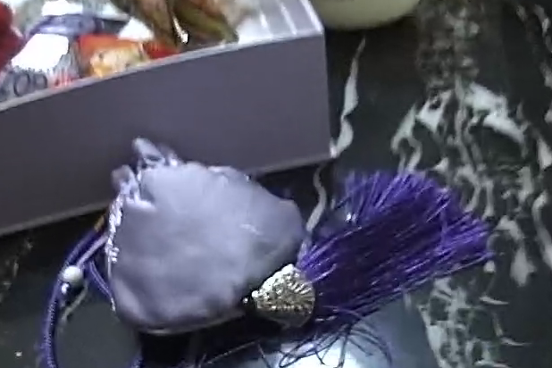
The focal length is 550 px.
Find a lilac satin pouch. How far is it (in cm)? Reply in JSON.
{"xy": [196, 234], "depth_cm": 16.0}
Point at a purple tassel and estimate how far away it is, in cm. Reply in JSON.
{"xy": [394, 234], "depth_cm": 18.7}
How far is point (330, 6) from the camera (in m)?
0.290
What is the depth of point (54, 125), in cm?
18.6
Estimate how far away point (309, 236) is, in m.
0.199
